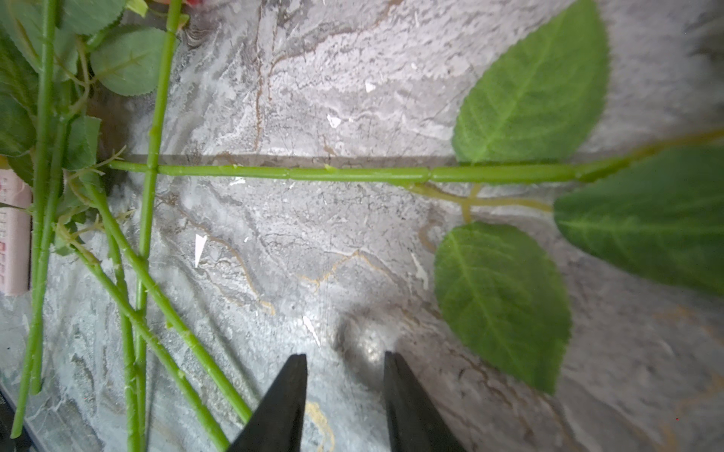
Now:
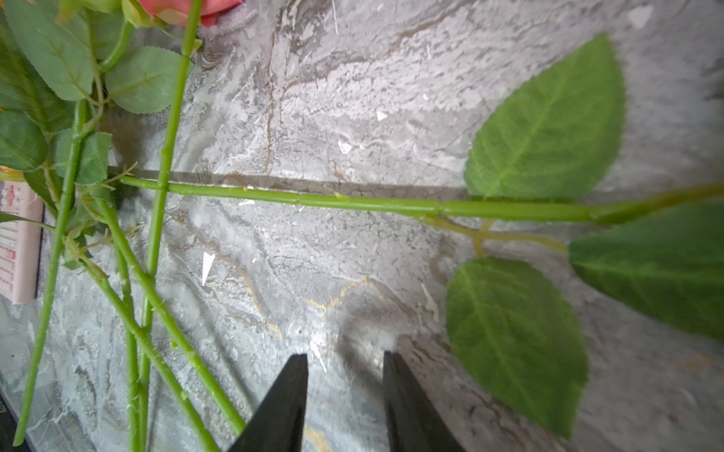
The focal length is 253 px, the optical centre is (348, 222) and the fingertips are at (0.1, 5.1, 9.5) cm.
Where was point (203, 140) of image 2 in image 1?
[191, 121]
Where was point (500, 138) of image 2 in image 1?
[487, 103]
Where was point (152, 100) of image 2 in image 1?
[140, 81]
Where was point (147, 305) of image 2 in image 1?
[141, 288]
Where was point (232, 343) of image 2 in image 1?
[227, 323]
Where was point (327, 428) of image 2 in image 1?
[321, 399]
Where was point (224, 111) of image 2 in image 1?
[211, 90]
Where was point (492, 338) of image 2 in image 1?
[479, 300]
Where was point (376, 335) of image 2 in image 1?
[367, 306]
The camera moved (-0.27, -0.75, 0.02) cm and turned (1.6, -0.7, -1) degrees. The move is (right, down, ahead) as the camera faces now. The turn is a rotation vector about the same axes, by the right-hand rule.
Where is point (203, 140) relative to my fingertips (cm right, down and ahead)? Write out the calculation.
In image 1: (191, 121)
Lens distortion: small, but non-square pixels can throw off triangulation
Depth by eye ≈ 15.9 cm
Right of the camera ≈ -9.1 cm
Down from the camera ≈ -4.8 cm
From the fingertips = (right, down, depth) − fingertips = (-9.1, -4.8, 15.9) − (0.1, 5.1, 9.5) = (-9.2, -9.9, 6.4) cm
Is that point where the fingertips would close? no
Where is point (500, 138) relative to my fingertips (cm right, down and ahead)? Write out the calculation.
In image 1: (487, 103)
Lens distortion: small
Corrected for the turn = (487, 103) rotated by (-1.6, 0.7, 1) degrees = (491, 113)
Disparity in y = 113 − 138 = -25 px
Pixels from centre = 113 − 222 = -109 px
Depth = (focal length × move down − pixels from centre × move ahead) ÷ disparity = (253 × (-0.75) − (-109) × 0.02) ÷ (-25) = (-189.75 − (-2.18)) ÷ (-25) = -187.57 ÷ (-25) = 7.5 cm
Right of the camera ≈ 4.6 cm
Down from the camera ≈ -2.3 cm
From the fingertips = (right, down, depth) − fingertips = (4.6, -2.3, 7.5) − (0.1, 5.1, 9.5) = (4.5, -7.4, -2.0) cm
Is that point where the fingertips would close? no
